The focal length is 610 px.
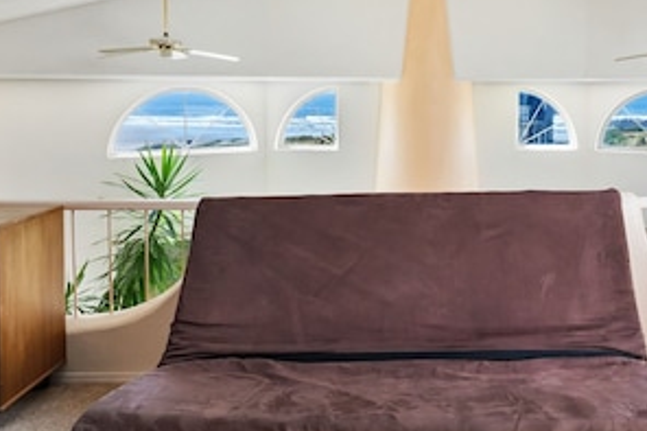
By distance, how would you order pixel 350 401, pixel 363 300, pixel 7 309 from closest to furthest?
pixel 350 401
pixel 363 300
pixel 7 309

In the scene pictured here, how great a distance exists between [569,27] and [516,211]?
146 inches

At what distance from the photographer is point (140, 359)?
3.40 m

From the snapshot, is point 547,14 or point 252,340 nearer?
point 252,340

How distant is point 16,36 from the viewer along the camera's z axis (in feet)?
18.6

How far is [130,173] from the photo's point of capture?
7712mm

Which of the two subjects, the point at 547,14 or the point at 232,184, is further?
the point at 232,184

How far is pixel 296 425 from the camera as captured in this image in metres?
1.99

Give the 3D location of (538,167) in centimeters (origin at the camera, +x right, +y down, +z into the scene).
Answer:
(299, -66, 811)

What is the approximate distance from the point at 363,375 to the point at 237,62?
401 centimetres

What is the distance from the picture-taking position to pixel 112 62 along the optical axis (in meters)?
5.77

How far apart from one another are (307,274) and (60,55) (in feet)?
13.7

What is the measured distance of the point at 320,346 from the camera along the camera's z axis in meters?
2.48

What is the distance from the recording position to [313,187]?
325 inches

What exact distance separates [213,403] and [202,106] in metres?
6.36

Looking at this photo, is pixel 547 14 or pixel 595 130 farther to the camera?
pixel 595 130

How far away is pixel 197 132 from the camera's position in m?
8.06

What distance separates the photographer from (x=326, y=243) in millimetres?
2598

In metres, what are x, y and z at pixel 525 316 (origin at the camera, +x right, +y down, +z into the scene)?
(0.80, 0.39, 2.38)

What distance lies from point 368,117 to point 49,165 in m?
3.66

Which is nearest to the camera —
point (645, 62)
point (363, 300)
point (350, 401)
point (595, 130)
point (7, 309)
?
point (350, 401)

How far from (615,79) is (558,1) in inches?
38.5

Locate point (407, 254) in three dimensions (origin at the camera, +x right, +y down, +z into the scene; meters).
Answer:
(0.36, 0.15, 2.53)
